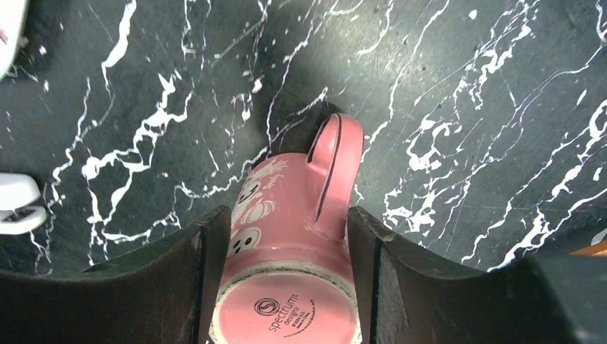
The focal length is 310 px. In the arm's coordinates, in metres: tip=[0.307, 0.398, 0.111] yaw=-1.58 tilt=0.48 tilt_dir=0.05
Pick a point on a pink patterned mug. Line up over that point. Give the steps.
Pink patterned mug: at (287, 295)
Going straight down, the gripper lands at: (290, 194)
Gap right in the picture ≈ 0.001 m
Gap up in the picture ≈ -0.028 m
Picture right, in the arm's axes = (cos(yaw), sin(yaw)) = (cos(-1.58), sin(-1.58)) = (-0.009, -1.000)
Picture up, in the arm's axes = (-sin(yaw), cos(yaw)) = (1.000, -0.009)
Move = gap right × picture right + gap up × picture up = 0.001 × (-0.009, -1.000) + (-0.028) × (1.000, -0.009) = (-0.028, -0.001) m
Goal = tip + move = (0.307, 0.398) + (-0.028, -0.001) = (0.279, 0.397) m
Length of the move = √((-0.028)² + (-0.001)²) = 0.028 m
Lined up before moving (within 0.02 m)? 0.028 ≥ 0.02, so no
